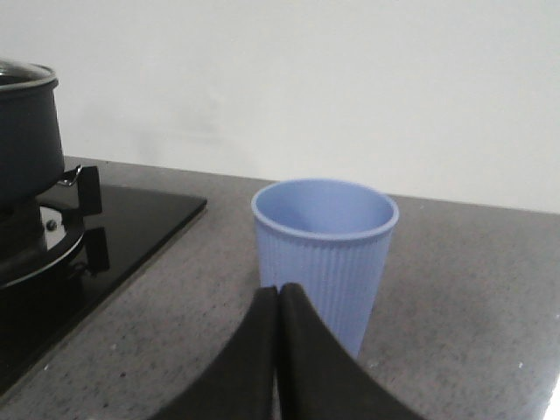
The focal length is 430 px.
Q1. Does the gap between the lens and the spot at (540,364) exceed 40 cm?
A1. no

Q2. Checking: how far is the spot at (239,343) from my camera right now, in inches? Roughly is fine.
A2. The depth is 3 in.

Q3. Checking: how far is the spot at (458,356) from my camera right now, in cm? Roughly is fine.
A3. I'd estimate 29 cm.

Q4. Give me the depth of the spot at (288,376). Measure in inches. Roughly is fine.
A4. The spot at (288,376) sits about 3 in away.

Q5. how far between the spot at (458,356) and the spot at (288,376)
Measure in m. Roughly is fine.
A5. 0.25 m

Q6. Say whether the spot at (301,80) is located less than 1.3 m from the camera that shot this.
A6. yes

